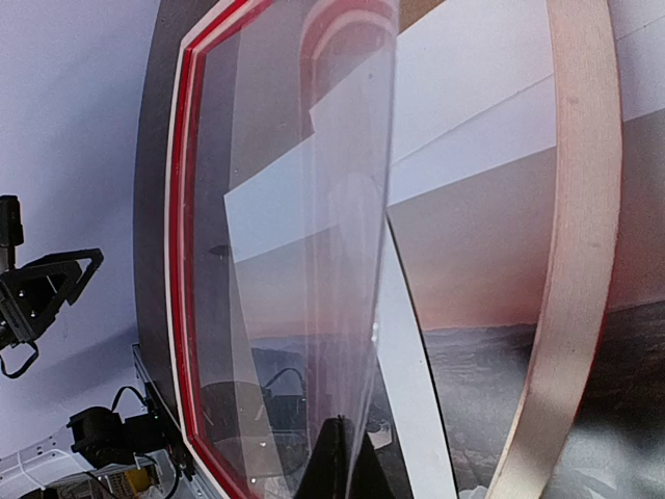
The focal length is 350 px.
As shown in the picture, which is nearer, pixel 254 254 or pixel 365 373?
pixel 365 373

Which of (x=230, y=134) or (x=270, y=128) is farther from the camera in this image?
(x=230, y=134)

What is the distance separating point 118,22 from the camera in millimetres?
461

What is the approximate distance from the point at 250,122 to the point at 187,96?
12.4 cm

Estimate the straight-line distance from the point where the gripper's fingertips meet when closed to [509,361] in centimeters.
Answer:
5.9

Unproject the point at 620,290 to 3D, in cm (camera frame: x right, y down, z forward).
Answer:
(8.1, 1.2, 7.7)

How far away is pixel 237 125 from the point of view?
0.742 ft

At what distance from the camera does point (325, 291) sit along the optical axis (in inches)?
6.56

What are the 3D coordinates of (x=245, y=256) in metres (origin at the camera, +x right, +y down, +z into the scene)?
(-0.059, 0.006, 0.223)

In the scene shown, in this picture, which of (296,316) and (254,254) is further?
(254,254)

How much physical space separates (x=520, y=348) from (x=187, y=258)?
283 mm

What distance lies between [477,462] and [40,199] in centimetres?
65.8

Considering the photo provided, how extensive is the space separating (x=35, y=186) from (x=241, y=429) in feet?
1.700

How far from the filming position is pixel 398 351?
138mm

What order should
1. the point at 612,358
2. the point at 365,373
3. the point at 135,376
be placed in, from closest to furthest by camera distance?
the point at 612,358
the point at 365,373
the point at 135,376

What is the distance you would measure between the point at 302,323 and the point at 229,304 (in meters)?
0.089

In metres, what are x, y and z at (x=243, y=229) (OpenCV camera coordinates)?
(-0.061, -0.012, 0.223)

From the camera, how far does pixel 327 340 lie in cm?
16.9

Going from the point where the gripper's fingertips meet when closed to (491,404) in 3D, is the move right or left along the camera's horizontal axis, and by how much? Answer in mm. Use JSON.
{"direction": "right", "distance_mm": 53}

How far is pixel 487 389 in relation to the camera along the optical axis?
110mm

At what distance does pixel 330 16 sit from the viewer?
0.152 metres

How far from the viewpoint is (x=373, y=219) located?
143 millimetres

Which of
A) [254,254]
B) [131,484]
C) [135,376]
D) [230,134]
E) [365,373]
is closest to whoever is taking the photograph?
[365,373]

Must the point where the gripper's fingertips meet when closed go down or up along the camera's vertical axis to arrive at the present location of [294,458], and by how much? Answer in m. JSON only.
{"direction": "down", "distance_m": 0.085}

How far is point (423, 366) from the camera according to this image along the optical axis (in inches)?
5.11

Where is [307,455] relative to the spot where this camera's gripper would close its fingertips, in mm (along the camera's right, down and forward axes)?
(-21, 75, 100)

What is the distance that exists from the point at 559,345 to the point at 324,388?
0.120 metres
